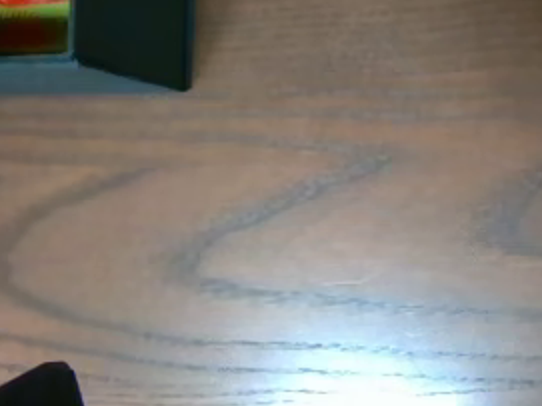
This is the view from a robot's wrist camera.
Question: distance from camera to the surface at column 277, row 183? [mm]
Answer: 286 mm

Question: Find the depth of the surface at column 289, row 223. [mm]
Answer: 285 mm

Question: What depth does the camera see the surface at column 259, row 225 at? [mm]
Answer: 289 mm

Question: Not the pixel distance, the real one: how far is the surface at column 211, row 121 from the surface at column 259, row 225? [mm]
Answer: 51 mm

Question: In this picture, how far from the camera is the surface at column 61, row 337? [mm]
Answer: 323 mm

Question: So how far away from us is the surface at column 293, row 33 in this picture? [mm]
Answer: 282 mm

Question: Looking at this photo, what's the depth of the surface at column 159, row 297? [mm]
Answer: 306 mm

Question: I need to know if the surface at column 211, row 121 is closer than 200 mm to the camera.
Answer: No

